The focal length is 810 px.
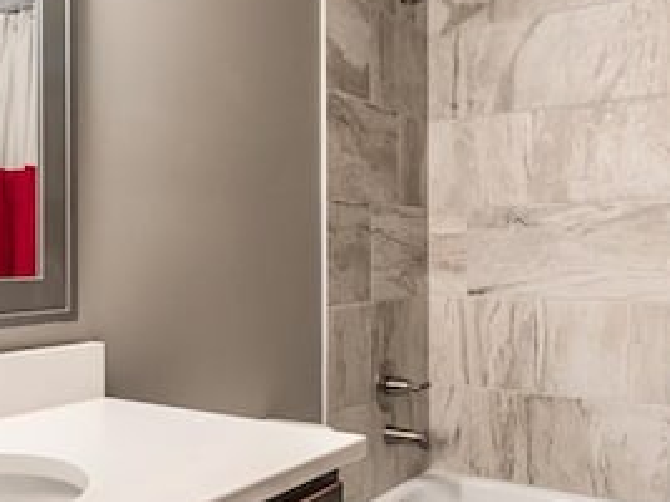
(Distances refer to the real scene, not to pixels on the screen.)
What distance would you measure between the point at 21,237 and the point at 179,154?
1.39ft

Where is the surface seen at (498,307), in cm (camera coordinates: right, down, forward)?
(47, 17, 257)

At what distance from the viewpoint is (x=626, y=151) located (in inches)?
94.8

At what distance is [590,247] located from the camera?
2.46 meters

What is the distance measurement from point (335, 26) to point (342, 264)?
1.98 feet

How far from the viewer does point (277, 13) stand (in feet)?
6.13

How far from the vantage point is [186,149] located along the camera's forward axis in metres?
1.58

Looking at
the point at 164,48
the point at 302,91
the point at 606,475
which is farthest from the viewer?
the point at 606,475

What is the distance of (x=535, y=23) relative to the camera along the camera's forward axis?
2.52 meters

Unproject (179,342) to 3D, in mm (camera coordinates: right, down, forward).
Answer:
(-309, 181, 1561)

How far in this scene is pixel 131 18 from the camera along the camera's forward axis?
4.77ft

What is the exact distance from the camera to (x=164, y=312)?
60.0 inches

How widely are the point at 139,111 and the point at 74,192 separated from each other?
0.23 metres

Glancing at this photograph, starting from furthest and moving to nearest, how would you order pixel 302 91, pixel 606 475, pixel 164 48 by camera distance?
pixel 606 475, pixel 302 91, pixel 164 48

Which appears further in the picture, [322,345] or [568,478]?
[568,478]

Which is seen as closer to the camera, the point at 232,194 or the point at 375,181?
the point at 232,194

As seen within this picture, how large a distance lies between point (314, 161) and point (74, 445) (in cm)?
116

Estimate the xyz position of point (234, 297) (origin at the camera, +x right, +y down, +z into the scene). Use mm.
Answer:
(-219, 99, 1715)

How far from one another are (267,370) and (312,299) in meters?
0.26

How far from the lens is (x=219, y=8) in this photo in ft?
5.51

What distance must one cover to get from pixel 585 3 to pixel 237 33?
46.6 inches

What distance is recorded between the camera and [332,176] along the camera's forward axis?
6.79 feet
